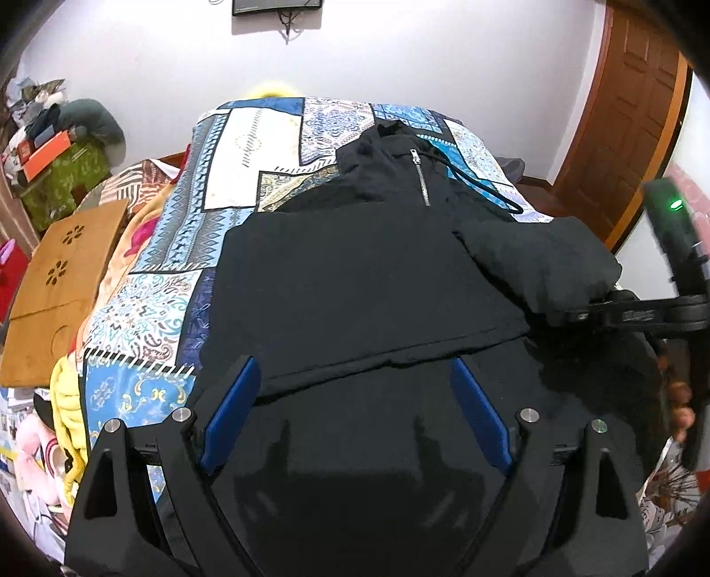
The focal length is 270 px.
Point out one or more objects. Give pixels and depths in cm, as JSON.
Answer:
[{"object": "black hooded jacket", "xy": [364, 275], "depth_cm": 26.4}, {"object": "bed", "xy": [248, 146], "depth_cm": 43.6}]

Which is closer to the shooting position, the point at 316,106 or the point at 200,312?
the point at 200,312

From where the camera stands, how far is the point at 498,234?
28.1 centimetres

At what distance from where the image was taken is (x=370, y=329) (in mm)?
225

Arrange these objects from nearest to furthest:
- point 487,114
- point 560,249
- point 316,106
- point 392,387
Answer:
point 392,387, point 560,249, point 316,106, point 487,114

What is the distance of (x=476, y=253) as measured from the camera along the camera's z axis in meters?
0.290

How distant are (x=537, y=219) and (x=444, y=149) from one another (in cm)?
28.0

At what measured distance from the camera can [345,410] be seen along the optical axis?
0.182 m

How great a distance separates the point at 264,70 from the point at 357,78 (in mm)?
462

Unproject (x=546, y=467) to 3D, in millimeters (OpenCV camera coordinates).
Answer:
(49, 47, 45)

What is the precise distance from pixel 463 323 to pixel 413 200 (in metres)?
0.178

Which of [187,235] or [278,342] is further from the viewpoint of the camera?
[187,235]

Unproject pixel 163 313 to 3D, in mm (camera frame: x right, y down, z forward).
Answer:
(-197, 28, 228)

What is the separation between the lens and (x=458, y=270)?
0.928 feet

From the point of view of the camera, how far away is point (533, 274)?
0.231 meters

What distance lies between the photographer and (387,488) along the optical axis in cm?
14.4

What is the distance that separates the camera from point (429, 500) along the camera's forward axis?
5.33 inches

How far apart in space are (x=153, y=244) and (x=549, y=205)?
2245 millimetres
